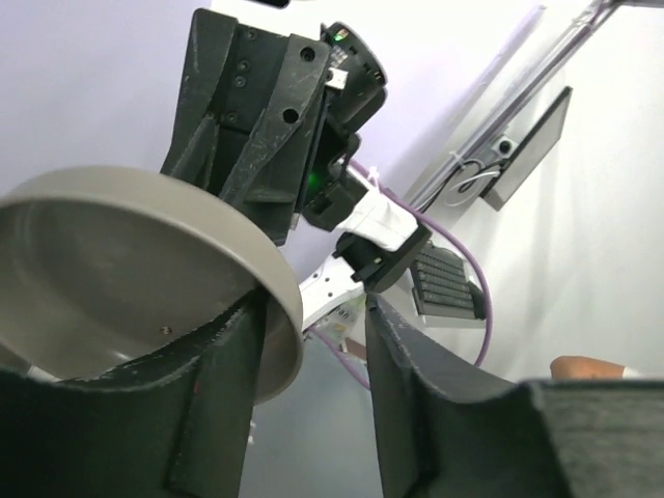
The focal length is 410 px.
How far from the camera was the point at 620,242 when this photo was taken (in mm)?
1228

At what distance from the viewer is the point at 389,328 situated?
0.105m

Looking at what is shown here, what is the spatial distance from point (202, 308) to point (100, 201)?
0.245 feet

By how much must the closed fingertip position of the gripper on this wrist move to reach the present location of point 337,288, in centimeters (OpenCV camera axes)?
(1.6, 3.4, 41.9)

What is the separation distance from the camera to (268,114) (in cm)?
18.2

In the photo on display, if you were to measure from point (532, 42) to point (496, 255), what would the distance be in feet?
1.828

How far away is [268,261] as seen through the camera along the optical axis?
11.8 centimetres

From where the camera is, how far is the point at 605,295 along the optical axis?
1.363 m

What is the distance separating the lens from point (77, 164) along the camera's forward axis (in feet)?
2.147

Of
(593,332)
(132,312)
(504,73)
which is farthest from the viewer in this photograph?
(593,332)

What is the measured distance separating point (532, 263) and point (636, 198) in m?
0.330

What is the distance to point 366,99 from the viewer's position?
0.292 meters

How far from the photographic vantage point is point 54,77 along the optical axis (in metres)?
0.582

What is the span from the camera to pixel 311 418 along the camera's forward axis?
0.790 m

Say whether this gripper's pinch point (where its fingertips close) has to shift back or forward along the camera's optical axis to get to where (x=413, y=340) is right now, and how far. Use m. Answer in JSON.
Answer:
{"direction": "back", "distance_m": 0.054}

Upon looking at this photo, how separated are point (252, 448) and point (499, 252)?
0.835 m

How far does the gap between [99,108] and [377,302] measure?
0.655m

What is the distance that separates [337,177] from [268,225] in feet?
0.441

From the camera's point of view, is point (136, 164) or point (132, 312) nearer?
point (132, 312)

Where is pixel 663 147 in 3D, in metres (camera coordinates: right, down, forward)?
(0.868, -0.271, 1.048)

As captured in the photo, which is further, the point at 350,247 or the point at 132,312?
the point at 350,247

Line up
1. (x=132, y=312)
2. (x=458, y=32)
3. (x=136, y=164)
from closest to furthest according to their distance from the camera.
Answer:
(x=132, y=312)
(x=136, y=164)
(x=458, y=32)

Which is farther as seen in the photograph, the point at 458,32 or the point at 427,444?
the point at 458,32

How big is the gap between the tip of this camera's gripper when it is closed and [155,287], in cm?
6.3

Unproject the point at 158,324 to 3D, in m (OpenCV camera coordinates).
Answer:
(-0.072, 0.030, 0.168)

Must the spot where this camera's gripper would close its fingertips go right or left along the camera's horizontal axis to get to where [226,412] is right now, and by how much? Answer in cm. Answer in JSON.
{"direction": "left", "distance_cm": 1.9}

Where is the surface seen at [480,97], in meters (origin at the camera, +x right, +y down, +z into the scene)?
(0.304, -0.313, 0.818)
